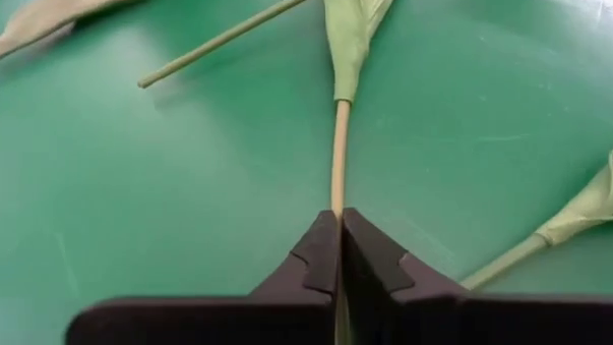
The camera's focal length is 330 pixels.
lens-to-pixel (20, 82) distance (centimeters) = 17.7
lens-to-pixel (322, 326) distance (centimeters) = 3.4
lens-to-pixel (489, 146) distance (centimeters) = 12.5
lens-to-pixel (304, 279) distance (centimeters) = 6.2
